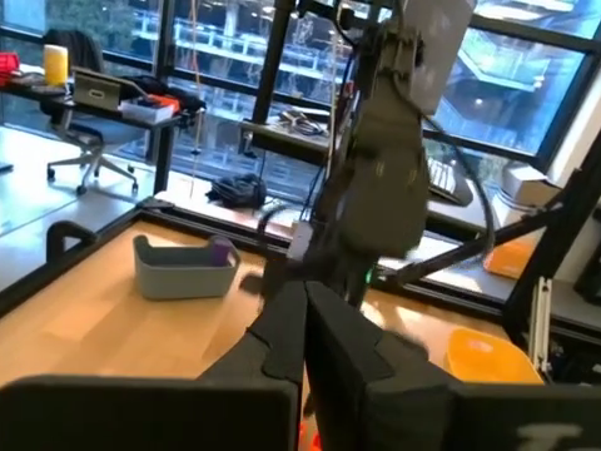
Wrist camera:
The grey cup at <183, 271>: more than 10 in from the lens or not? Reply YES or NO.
YES
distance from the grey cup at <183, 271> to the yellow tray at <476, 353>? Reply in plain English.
Going straight from the grey cup at <183, 271> to the yellow tray at <476, 353> covers 17.0 in.
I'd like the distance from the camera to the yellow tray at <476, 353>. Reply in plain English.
The image puts the yellow tray at <476, 353> at a depth of 23.4 in.
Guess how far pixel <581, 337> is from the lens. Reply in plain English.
Along the camera's viewing axis, pixel <581, 337> is 29.8 in out.
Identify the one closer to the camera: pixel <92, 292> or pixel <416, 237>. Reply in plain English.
Between pixel <92, 292> and pixel <416, 237>, the one that comes first in depth is pixel <416, 237>.
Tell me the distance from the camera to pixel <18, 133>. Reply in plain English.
Pixel <18, 133> is at a depth of 137.9 in.
